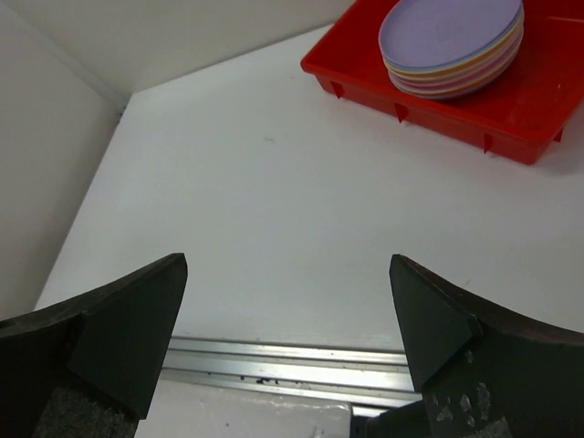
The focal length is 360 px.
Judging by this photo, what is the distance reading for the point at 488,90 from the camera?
544mm

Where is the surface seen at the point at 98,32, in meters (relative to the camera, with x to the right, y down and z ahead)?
(-0.520, -0.474, 0.911)

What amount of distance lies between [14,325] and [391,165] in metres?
0.536

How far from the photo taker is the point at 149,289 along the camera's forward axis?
0.114 m

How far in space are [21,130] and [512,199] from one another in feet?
3.458

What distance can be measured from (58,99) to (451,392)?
3.809ft

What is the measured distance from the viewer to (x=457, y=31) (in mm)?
531

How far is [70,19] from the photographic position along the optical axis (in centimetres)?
88.6

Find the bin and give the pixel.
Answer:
(511, 119)

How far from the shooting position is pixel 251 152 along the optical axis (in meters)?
0.715

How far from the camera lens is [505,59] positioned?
0.497m

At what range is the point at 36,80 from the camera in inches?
35.90

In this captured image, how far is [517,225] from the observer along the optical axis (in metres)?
0.440

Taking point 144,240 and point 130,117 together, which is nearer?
point 144,240

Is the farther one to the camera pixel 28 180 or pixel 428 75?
pixel 28 180

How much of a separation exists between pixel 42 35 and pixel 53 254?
1.889ft

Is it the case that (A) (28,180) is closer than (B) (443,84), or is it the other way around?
(B) (443,84)

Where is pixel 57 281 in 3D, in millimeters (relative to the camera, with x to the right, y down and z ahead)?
(-548, 147, 798)
